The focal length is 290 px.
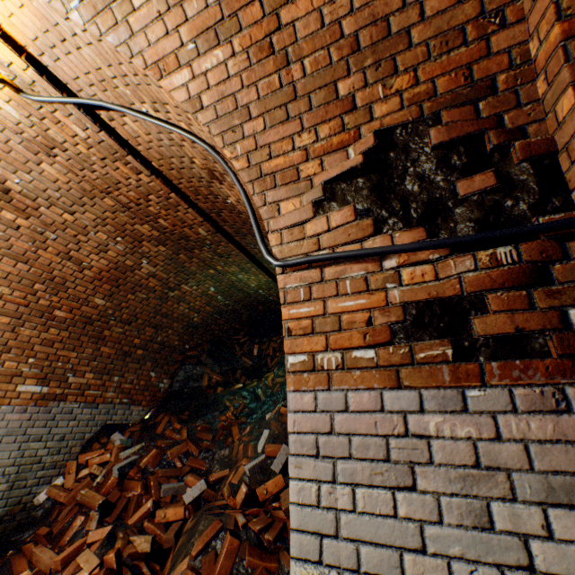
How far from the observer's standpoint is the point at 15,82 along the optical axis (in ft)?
8.04

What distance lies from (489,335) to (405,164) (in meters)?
0.92

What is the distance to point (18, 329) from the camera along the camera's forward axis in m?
4.03

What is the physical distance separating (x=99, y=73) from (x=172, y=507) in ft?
14.7

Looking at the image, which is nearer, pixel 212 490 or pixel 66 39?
pixel 66 39

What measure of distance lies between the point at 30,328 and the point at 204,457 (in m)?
3.12

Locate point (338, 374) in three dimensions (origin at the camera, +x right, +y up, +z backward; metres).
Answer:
(0.24, -0.41, -1.37)

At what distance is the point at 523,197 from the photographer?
126 centimetres

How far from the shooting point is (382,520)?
43.6 inches

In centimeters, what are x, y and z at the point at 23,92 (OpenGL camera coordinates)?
(-231, 170, -252)

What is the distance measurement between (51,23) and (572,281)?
11.4ft

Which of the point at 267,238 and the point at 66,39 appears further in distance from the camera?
the point at 267,238

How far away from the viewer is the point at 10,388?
3928mm

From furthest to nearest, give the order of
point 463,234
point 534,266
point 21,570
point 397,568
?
point 21,570
point 463,234
point 534,266
point 397,568

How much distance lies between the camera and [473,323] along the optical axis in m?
1.19

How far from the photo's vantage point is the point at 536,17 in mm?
1202

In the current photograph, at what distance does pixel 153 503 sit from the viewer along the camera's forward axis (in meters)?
3.46

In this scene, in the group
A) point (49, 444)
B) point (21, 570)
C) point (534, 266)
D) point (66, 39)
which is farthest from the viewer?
point (49, 444)

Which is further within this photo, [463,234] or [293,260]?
[293,260]

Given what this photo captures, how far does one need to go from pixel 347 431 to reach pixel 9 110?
392cm

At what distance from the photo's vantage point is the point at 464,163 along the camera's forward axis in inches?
54.3

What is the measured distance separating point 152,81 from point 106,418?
5.29m

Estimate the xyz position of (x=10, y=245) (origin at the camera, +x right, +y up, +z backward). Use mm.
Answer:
(-3576, 539, -3709)
